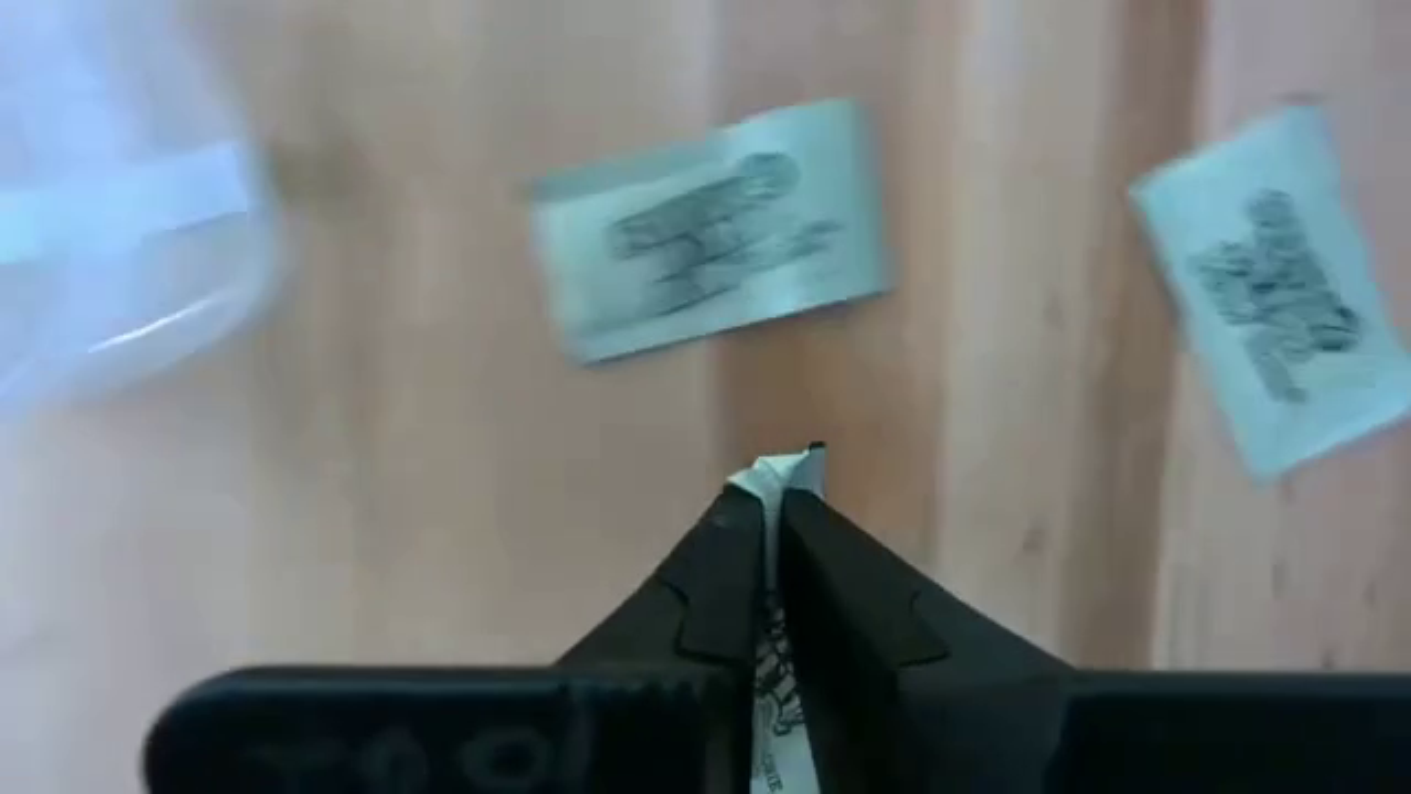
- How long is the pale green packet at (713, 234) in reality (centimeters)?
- 6.7 cm
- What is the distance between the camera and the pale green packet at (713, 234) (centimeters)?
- 14.1 cm
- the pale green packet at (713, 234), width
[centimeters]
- 3.6 cm
